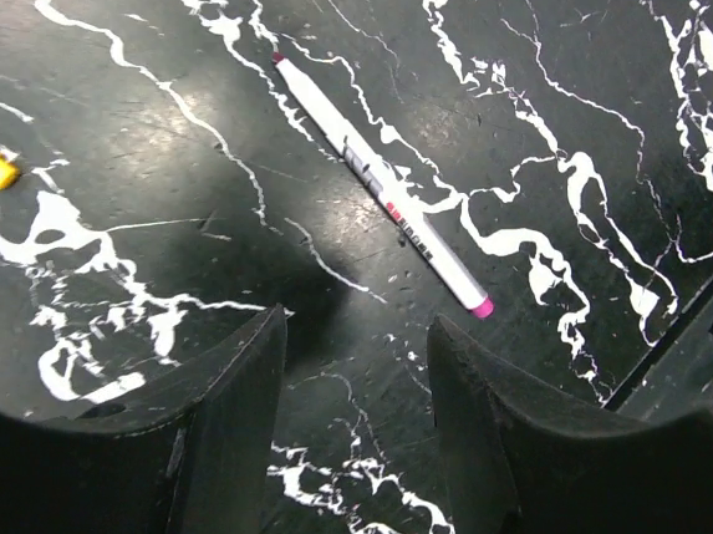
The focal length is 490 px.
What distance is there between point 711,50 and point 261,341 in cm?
24.4

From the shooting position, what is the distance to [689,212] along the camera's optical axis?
0.236 metres

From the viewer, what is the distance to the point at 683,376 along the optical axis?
257mm

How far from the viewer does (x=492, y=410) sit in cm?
7.7

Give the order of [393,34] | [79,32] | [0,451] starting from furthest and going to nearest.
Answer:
[393,34] > [79,32] > [0,451]

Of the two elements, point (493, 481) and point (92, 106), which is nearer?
point (493, 481)

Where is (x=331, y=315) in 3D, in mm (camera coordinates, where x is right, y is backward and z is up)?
(-10, -197, -19)

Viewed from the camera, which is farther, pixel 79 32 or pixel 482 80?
pixel 482 80

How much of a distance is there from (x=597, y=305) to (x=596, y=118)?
0.087 meters

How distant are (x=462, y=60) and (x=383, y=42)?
0.108ft

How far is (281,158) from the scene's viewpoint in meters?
0.180

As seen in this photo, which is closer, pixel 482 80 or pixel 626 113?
pixel 482 80

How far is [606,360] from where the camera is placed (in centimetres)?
24.0

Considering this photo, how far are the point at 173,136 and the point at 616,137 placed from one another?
187mm

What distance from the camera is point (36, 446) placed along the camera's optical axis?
42mm

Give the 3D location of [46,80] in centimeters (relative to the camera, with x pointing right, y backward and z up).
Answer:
(-10.0, -15.6, 6.0)

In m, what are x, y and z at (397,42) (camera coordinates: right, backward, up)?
(0.016, -0.183, 0.085)

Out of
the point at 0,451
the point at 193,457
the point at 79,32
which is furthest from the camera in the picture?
the point at 79,32

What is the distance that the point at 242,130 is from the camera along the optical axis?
0.573ft

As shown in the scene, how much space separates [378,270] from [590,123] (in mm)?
114

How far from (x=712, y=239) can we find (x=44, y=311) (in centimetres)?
30.0

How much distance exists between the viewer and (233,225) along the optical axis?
180 mm

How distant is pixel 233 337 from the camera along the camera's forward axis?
11.9cm
